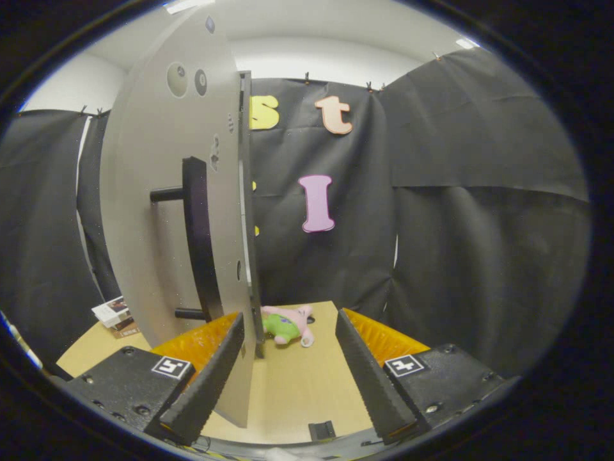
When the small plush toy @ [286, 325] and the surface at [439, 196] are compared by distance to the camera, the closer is the small plush toy @ [286, 325].
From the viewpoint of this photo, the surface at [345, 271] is 1.138 m away.
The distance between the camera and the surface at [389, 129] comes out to 0.985 m.
